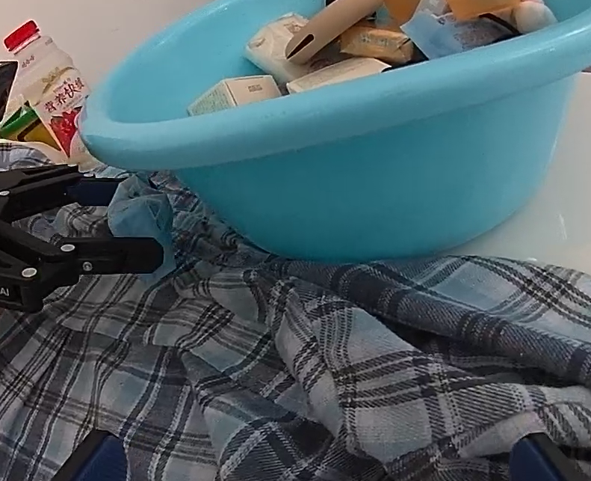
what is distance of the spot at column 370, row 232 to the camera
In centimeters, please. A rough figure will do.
Approx. 20 cm.
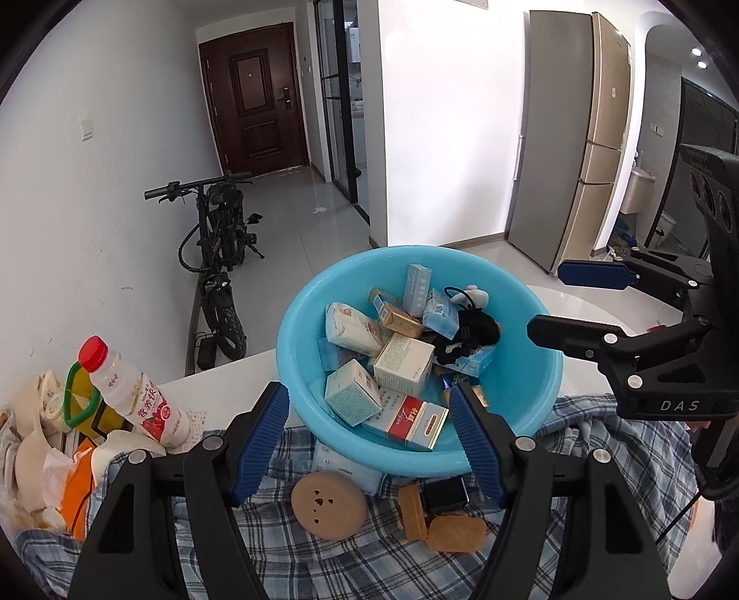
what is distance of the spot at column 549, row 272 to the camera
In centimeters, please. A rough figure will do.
Approx. 163 cm.
